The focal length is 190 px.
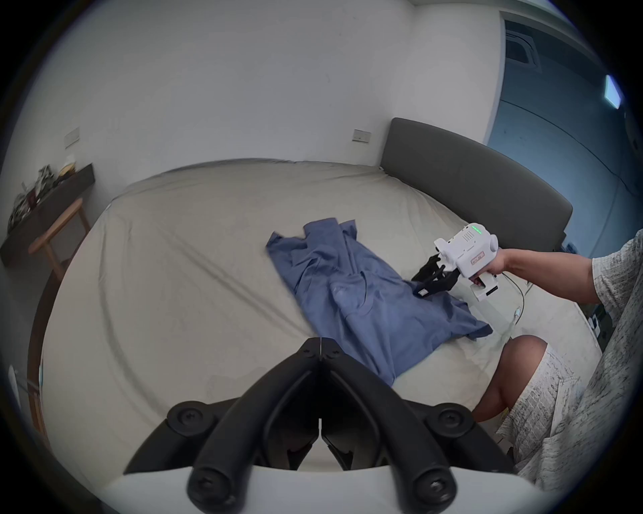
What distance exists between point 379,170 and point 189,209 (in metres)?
1.414

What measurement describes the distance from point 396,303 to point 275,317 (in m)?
0.262

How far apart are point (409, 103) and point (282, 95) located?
1.001 meters

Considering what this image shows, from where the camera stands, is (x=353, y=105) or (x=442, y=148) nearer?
(x=442, y=148)

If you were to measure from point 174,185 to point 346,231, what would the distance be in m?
0.862

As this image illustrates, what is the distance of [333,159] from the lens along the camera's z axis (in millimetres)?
1357

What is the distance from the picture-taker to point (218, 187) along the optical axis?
73.3cm

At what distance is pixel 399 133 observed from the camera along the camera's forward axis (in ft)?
4.036

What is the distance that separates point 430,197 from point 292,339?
129.5 centimetres

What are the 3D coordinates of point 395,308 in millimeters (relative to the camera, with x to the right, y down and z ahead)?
(163, 112, 393)

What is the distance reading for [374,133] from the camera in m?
1.325

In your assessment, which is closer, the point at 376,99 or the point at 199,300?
the point at 199,300

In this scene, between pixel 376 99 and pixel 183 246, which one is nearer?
pixel 183 246

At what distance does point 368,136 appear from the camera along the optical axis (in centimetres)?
132.9

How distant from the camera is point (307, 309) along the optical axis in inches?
14.10

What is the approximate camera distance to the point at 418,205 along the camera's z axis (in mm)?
944

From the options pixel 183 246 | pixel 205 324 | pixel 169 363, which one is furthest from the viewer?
pixel 183 246

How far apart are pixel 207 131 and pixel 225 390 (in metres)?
1.255

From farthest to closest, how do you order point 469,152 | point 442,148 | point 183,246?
point 442,148 > point 469,152 > point 183,246

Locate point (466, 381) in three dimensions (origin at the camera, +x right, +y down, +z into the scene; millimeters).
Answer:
(298, 257, 262)

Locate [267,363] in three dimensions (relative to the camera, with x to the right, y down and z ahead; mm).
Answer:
(-86, 169, 267)

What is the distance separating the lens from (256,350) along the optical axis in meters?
0.279

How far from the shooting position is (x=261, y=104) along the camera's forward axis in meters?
0.875
